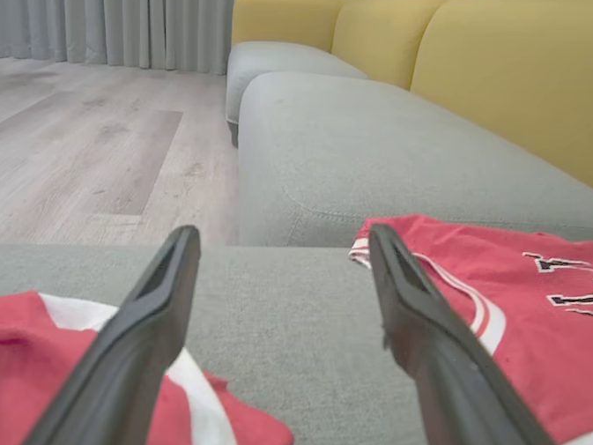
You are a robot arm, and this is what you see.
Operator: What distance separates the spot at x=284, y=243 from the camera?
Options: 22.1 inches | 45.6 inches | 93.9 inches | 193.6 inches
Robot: 22.1 inches
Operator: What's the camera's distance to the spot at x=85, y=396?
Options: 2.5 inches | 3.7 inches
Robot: 2.5 inches
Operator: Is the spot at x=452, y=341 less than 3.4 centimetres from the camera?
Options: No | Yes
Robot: No
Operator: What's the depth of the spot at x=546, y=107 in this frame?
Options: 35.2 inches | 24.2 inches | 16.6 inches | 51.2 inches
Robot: 35.2 inches
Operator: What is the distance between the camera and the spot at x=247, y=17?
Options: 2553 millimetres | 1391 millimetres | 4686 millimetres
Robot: 2553 millimetres
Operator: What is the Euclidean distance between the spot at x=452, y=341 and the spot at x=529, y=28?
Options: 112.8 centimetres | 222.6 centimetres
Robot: 112.8 centimetres
